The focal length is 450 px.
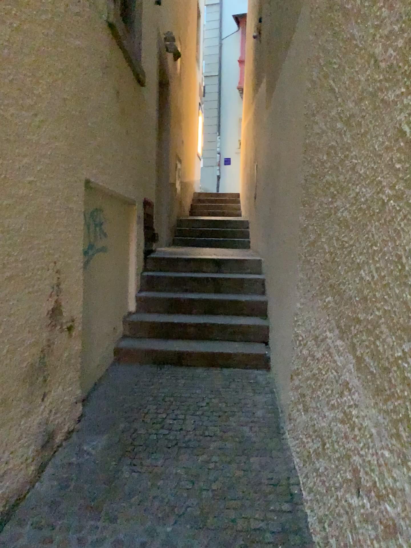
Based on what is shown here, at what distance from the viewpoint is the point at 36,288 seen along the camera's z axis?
85.4 inches

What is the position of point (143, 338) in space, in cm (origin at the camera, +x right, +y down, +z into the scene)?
(-56, 65, 419)

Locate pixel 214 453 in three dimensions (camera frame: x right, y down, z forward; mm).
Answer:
(51, 1008, 2465)

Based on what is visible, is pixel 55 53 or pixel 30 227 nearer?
pixel 30 227

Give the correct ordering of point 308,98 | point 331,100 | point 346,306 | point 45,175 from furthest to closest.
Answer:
point 308,98 > point 45,175 > point 331,100 > point 346,306

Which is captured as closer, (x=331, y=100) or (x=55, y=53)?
(x=331, y=100)

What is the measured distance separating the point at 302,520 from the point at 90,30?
9.56 feet

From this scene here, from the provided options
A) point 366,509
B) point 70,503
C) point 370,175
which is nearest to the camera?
point 366,509

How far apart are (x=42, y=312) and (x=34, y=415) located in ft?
1.63

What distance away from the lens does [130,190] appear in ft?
14.1

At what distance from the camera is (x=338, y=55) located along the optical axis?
1705mm

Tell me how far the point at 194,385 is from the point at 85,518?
1.56 metres

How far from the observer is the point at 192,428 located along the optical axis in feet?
9.02

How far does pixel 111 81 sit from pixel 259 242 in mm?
2307

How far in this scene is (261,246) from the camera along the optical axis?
4.69 meters

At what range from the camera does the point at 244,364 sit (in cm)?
393

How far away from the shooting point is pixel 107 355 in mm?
3918

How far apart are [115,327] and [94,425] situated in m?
1.48

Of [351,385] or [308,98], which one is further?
[308,98]

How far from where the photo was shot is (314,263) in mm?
2072

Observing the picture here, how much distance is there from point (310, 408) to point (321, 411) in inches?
9.5

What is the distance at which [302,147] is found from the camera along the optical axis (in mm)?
2510

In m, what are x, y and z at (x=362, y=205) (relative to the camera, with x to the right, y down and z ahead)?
(0.47, -0.19, 1.36)
